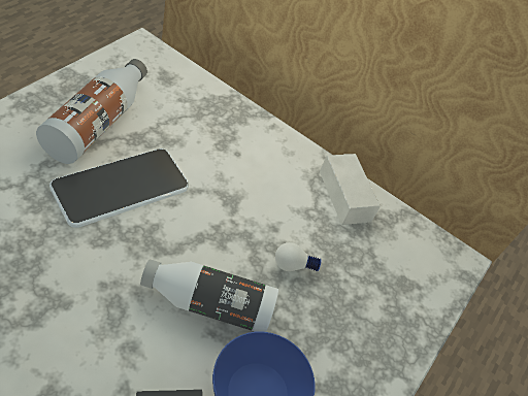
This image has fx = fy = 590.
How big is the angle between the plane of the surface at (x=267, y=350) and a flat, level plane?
53 degrees.
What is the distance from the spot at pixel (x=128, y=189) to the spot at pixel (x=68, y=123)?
10.7 centimeters.
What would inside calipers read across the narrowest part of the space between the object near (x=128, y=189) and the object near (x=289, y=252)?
14.5 centimeters.
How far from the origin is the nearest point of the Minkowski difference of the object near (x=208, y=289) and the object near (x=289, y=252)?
4.3 centimeters.
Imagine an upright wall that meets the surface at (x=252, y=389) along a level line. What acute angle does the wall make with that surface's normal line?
0 degrees.
